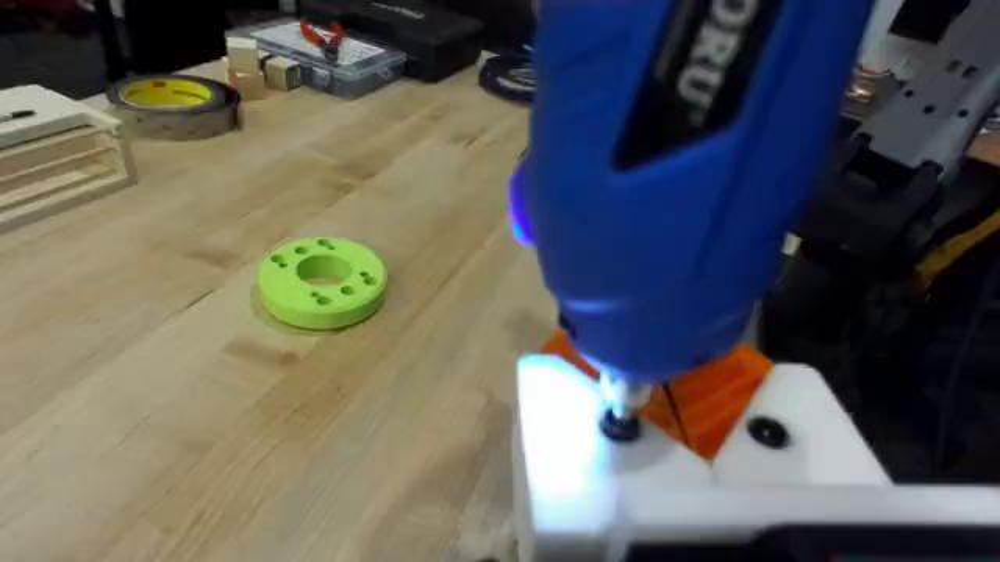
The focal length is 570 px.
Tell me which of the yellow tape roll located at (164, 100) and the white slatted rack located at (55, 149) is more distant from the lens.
That's the yellow tape roll.
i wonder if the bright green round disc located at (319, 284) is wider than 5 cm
yes
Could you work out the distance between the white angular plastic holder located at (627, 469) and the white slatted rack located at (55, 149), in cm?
The distance is about 51.2 cm.
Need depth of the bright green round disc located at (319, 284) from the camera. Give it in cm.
Close to 41.9 cm.
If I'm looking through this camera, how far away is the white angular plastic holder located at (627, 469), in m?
The depth is 0.119 m.
